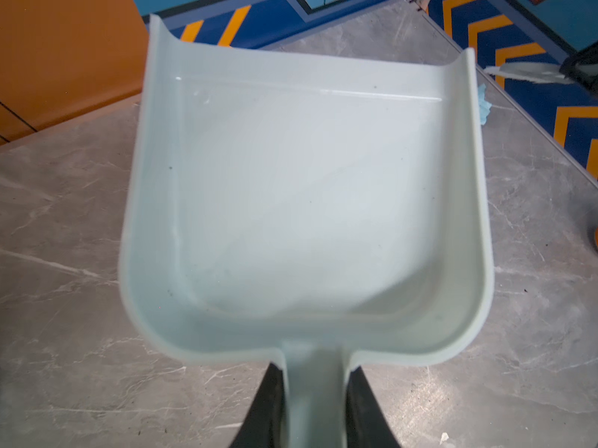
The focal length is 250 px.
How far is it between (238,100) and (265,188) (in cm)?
4.0

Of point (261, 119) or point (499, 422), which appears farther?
point (499, 422)

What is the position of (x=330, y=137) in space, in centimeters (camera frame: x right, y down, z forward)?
(1.5, -3.7, 11.4)

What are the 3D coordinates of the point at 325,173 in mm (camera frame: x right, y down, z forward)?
(12, -21, 113)

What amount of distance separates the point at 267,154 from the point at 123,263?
6.5 cm

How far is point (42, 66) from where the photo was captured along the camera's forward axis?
341 mm

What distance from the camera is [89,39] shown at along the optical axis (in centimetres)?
34.3

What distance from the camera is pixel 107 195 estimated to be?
35.0cm

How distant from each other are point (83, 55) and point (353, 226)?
17.78 inches

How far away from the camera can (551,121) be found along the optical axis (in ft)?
1.578

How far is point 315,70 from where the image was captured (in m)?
0.114

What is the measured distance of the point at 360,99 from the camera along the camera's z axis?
0.116m

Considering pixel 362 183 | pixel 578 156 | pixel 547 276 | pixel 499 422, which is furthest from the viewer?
pixel 578 156

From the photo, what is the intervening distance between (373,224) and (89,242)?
0.365 m

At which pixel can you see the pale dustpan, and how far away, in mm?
(305, 194), 112 mm

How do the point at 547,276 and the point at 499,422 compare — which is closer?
the point at 499,422

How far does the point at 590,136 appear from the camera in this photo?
442mm

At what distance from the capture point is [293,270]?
4.28 inches
